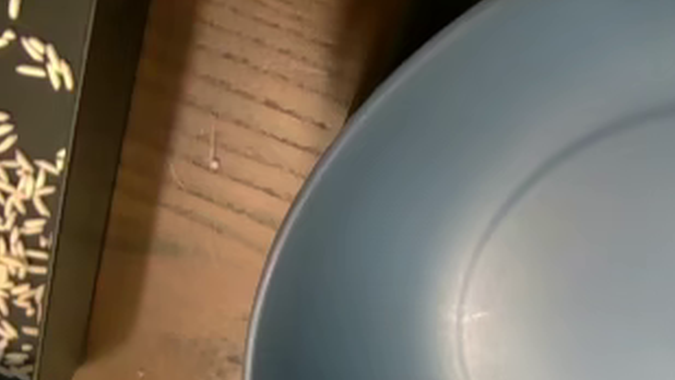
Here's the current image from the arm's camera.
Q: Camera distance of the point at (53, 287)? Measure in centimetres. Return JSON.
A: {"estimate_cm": 15.3}
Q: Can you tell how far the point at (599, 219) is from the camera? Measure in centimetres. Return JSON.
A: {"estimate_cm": 16.3}
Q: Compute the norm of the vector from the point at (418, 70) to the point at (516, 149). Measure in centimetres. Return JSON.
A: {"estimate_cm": 5.4}
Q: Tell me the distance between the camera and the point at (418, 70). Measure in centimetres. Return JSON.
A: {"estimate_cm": 10.9}
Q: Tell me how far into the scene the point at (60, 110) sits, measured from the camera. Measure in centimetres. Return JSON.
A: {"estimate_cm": 17.5}
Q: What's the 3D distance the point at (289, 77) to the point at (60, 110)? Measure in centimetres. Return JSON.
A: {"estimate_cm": 5.7}
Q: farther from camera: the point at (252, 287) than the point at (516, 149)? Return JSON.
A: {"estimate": true}
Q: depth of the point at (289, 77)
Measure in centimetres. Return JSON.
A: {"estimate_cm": 16.5}
